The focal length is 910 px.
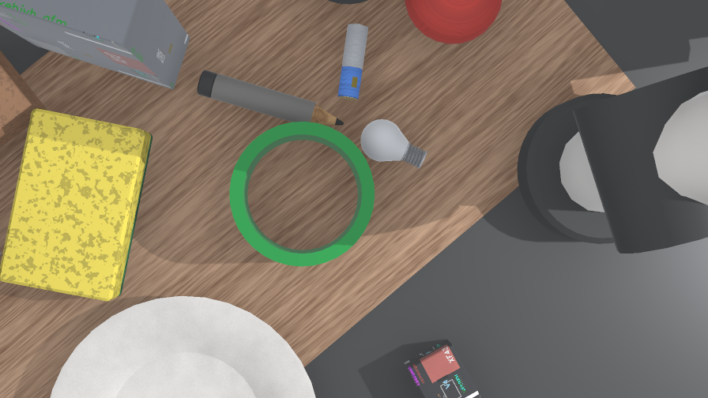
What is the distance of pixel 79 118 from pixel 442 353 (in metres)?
0.284

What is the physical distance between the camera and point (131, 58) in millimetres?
500

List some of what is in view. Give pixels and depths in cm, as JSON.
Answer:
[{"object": "sponge", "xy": [75, 205], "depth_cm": 58.5}, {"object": "marker", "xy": [262, 99], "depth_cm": 60.6}, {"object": "bulb", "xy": [389, 144], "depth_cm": 60.0}]

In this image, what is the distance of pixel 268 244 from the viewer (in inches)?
22.64

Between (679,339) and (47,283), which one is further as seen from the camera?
(679,339)

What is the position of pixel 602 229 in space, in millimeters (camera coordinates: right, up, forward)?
(164, -20, 599)

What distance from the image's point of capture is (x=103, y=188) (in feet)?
1.923

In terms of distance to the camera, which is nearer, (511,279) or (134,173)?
(134,173)

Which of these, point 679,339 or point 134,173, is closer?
point 134,173

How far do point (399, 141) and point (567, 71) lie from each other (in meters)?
0.133

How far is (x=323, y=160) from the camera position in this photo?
24.62 inches

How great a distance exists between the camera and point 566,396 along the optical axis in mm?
634

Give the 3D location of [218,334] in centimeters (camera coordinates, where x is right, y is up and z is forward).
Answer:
(-9.1, -9.1, 61.0)

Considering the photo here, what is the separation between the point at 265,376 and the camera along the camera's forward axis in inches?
24.10

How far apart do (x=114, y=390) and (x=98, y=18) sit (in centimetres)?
27.5

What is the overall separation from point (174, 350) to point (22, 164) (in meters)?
0.158

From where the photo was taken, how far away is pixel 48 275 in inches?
22.98

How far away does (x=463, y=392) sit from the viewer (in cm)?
60.5
